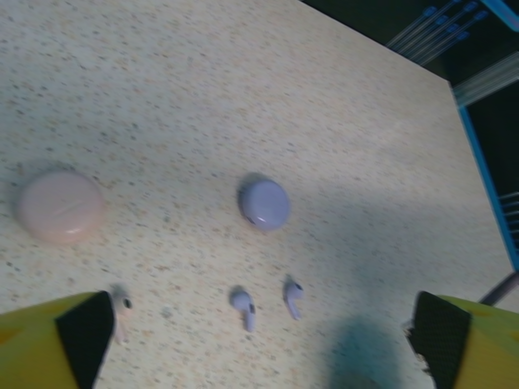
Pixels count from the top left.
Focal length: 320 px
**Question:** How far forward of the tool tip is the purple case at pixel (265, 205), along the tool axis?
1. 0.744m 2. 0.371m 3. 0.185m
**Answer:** 3

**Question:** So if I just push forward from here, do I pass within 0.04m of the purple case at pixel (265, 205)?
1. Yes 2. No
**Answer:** 2

